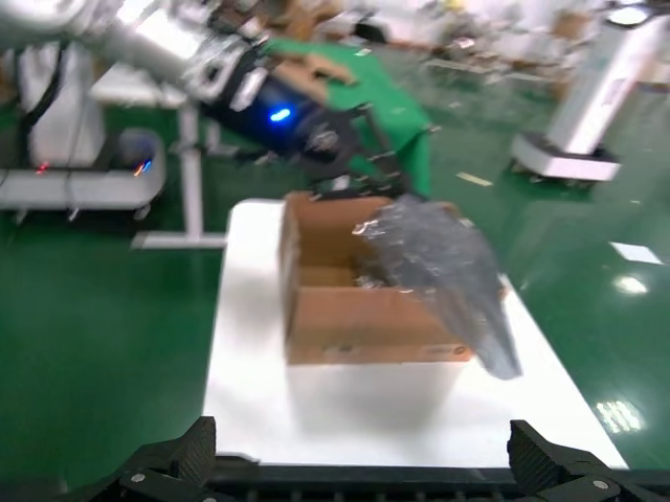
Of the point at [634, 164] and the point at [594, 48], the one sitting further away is the point at [634, 164].
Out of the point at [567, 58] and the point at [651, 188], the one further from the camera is the point at [567, 58].
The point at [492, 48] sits 5.33 meters from the camera.
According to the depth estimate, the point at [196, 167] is 1.69 meters from the camera.
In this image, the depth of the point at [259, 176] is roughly 2.51 meters.
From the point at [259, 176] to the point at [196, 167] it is 0.84 meters.
